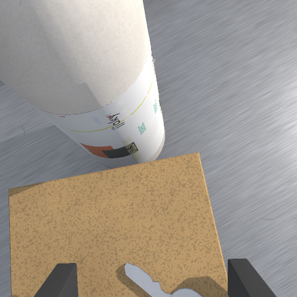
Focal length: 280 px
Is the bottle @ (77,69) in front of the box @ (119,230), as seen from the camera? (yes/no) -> yes
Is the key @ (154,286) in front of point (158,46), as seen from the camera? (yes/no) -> yes
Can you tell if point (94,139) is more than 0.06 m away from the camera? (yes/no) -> yes
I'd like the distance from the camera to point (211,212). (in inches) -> It's 5.8 in away.
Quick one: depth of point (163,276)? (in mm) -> Maybe 141 mm.
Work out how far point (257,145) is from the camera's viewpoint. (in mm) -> Estimated at 214 mm.
